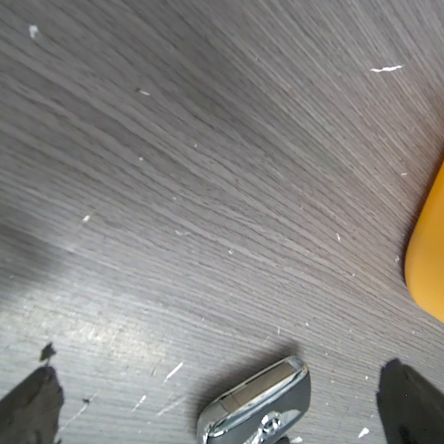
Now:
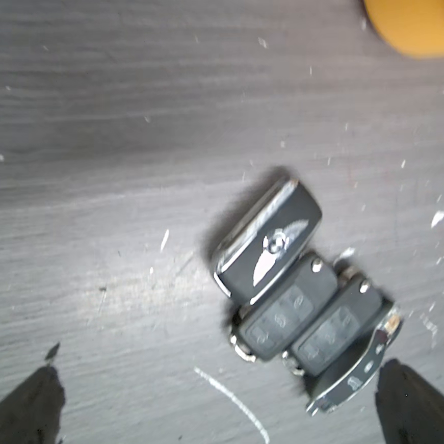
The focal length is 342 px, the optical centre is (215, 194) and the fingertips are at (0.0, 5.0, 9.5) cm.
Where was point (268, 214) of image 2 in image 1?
[278, 392]
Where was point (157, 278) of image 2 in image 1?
[143, 408]
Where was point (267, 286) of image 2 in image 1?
out of view
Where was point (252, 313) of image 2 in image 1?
out of view
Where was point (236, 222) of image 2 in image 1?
[240, 381]
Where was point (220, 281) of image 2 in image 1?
[205, 441]
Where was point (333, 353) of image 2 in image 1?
out of view
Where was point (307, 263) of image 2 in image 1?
out of view
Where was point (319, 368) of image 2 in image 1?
out of view
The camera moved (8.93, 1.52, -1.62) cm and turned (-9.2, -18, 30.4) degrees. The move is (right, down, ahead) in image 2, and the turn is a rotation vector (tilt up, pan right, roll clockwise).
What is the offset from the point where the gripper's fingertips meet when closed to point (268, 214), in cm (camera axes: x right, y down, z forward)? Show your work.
Match in image 1: (278, 392)
Lens distortion: small
Without the rotation = (278, 392) rotated by (9.2, 18, -30.4) degrees = (477, 259)
Shift in x = 477 - 268 = 209 px
Pixels from centre = 477 - 215 = 262 px
Depth = (focal length × move right - pixels from centre × move ahead) / shift = (342 × 8.93 - 262 × (-1.62)) / 209 = (3054.06 - (-424.44)) / 209 = 3478.5 / 209 = 16.6 cm
Right of the camera = (x - centre x) × depth / focal length = (268 - 215) × 16.6 / 342 = 2.6 cm
Down from the camera = (y - centre y) × depth / focal length = (214 - 194) × 16.6 / 342 = 1.0 cm
From the fingertips = (right, down, depth) - fingertips = (2.6, 1.0, 16.6) - (0.0, 5.0, 9.5) = (2.6, -4.0, 7.1) cm
Between the fingers? no
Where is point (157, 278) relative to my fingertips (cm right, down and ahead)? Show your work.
Match in image 1: (143, 408)
Lens distortion: small
Without the rotation = (143, 408) rotated by (9.2, 18, -30.4) degrees = (347, 324)
Shift in x = 347 - 157 = 190 px
Pixels from centre = 347 - 215 = 132 px
Depth = (focal length × move right - pixels from centre × move ahead) / shift = (342 × 8.93 - 132 × (-1.62)) / 190 = (3054.06 - (-213.84)) / 190 = 3267.9 / 190 = 17.2 cm
Right of the camera ≈ -2.9 cm
Down from the camera ≈ 3.9 cm
From the fingertips = (right, down, depth) - fingertips = (-2.9, 3.9, 17.2) - (0.0, 5.0, 9.5) = (-2.9, -1.1, 7.7) cm
Between the fingers? no
